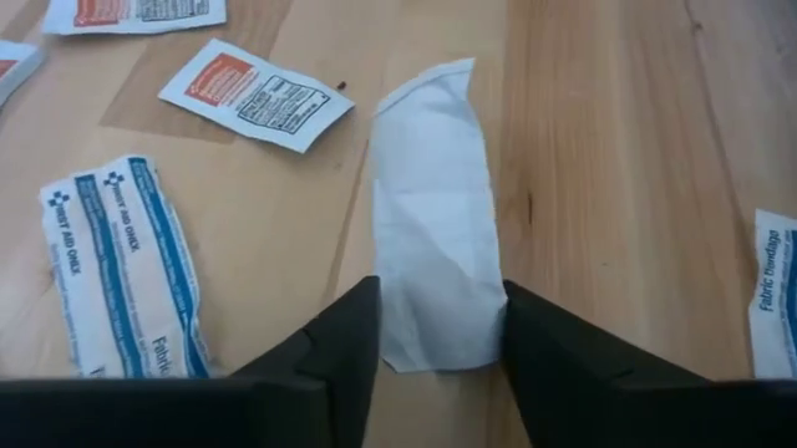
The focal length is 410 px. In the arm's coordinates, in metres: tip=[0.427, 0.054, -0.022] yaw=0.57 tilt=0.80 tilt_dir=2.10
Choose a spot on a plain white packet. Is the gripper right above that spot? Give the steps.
Plain white packet: pixel (430, 212)
Spot straight below the gripper: (439, 295)
Gap right in the image ~ -0.003 m
Gap up in the image ~ 0.021 m
Image right, in the arm's axes = (cos(yaw), sin(yaw)) = (cos(0.57), sin(0.57)) = (0.842, 0.540)
Image up, in the arm's axes = (-sin(yaw), cos(yaw)) = (-0.540, 0.842)
Move = gap right * image right + gap up * image up = -0.003 * (0.842, 0.540) + 0.021 * (-0.540, 0.842) = (-0.014, 0.016) m
Goal = tip + move = (0.427, 0.054) + (-0.014, 0.016) = (0.413, 0.070) m
Length of the move = sqrt((-0.014)**2 + 0.016**2) = 0.021 m
Lined up (within 0.02 m)? 0.021 >= 0.02, so no
